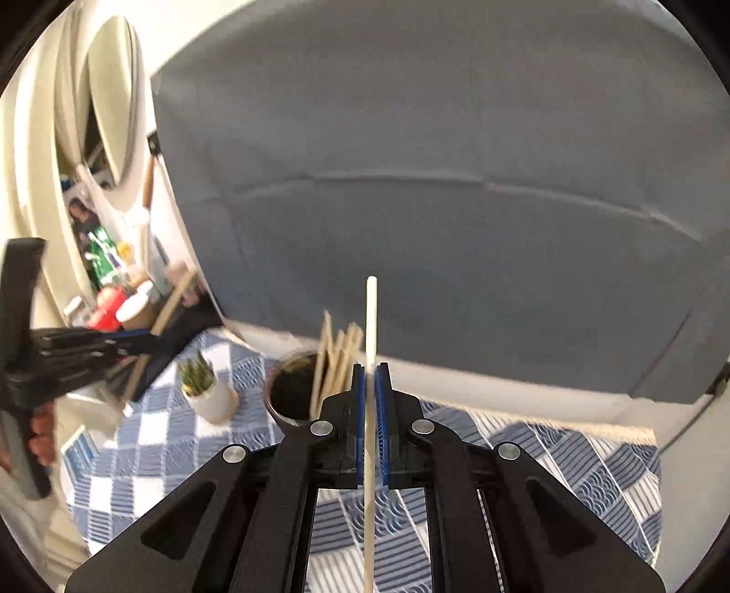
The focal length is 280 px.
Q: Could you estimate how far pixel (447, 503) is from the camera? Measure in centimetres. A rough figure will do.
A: ~5 cm.
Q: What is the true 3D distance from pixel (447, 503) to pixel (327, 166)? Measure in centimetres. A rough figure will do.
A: ~34 cm.
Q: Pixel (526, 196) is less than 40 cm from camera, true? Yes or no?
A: Yes.
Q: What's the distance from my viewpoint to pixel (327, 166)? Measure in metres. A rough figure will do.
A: ~0.31 m.
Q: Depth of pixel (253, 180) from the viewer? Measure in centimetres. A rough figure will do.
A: ~37 cm.
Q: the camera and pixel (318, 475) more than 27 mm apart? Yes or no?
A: Yes.
